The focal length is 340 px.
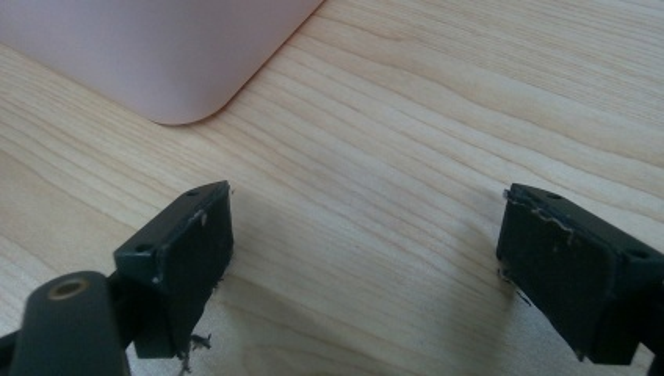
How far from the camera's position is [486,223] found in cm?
13.4

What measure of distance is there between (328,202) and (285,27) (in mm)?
89

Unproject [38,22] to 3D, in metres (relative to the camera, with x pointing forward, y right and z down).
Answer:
(0.129, -0.112, -0.063)

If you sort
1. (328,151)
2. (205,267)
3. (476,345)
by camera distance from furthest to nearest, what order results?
(328,151), (476,345), (205,267)

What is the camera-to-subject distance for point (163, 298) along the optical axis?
0.067 m

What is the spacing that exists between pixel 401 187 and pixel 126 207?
0.116 m

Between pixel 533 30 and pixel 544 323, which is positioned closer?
pixel 544 323

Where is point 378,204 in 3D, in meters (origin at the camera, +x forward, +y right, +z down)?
(0.139, 0.019, 0.007)

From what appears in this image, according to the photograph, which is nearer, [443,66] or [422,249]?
[422,249]

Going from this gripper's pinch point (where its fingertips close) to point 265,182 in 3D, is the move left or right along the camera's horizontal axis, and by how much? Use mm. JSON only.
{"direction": "left", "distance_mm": 37}

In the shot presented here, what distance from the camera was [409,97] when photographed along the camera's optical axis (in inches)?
6.22

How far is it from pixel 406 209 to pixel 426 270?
0.025 m

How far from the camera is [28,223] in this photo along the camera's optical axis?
142 mm

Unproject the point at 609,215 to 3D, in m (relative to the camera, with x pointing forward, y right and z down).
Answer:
(0.132, 0.109, 0.011)

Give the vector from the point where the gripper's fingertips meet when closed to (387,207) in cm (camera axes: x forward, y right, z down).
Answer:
(2.6, 1.4, 0.2)

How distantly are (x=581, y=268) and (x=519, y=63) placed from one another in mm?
127

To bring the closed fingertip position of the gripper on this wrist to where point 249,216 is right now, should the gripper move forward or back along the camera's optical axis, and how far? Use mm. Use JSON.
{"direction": "forward", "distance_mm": 27}

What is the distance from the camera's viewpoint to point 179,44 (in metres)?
0.121

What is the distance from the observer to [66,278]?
0.209ft

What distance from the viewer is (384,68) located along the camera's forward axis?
16.5 cm

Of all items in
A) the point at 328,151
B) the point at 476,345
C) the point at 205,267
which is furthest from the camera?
the point at 328,151

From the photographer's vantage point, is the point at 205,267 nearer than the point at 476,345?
Yes

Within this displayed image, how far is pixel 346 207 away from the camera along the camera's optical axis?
0.139m

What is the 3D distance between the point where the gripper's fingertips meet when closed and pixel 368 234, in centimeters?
2.5

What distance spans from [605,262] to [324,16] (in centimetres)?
16.6

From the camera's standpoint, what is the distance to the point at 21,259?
13.6 centimetres

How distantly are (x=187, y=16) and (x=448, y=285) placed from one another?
0.133m
